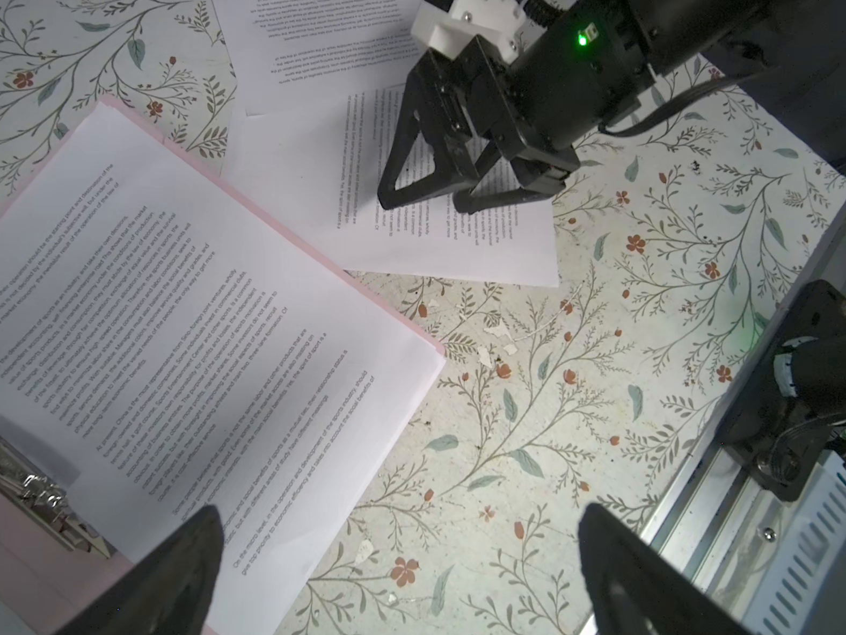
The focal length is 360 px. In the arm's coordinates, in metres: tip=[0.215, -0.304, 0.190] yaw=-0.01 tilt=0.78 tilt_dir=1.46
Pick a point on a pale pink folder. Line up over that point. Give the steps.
Pale pink folder: pixel (1, 540)
Where the gripper would land: (370, 472)
Error right in the picture ≈ -0.224 m
Error up in the picture ≈ -0.033 m
Picture right, in the arm's axes = (cos(yaw), sin(yaw)) = (cos(-0.01), sin(-0.01)) = (1.000, -0.010)
Picture up, in the arm's axes = (-sin(yaw), cos(yaw)) = (0.010, 1.000)
Move = error right * picture right + error up * picture up = -0.224 * (1.000, -0.010) + (-0.033) * (0.010, 1.000) = (-0.224, -0.031) m
Goal = tip + move = (0.215, -0.304) + (-0.224, -0.031) = (-0.009, -0.335) m
Length of the move = sqrt((-0.224)^2 + (-0.031)^2) = 0.226 m
Lined up already (within 0.02 m)? 0.226 >= 0.02, so no
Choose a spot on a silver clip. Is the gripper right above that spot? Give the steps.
Silver clip: pixel (24, 481)
Where the gripper would land: (370, 472)
Error right in the picture ≈ -0.220 m
Error up in the picture ≈ -0.002 m
Picture right, in the arm's axes = (cos(yaw), sin(yaw)) = (cos(-0.01), sin(-0.01)) = (1.000, -0.010)
Picture up, in the arm's axes = (-sin(yaw), cos(yaw)) = (0.010, 1.000)
Move = error right * picture right + error up * picture up = -0.220 * (1.000, -0.010) + (-0.002) * (0.010, 1.000) = (-0.220, 0.000) m
Goal = tip + move = (0.215, -0.304) + (-0.220, 0.000) = (-0.005, -0.304) m
Length of the move = sqrt((-0.220)^2 + 0.000^2) = 0.220 m
Lined up (within 0.02 m)? 0.220 >= 0.02, so no
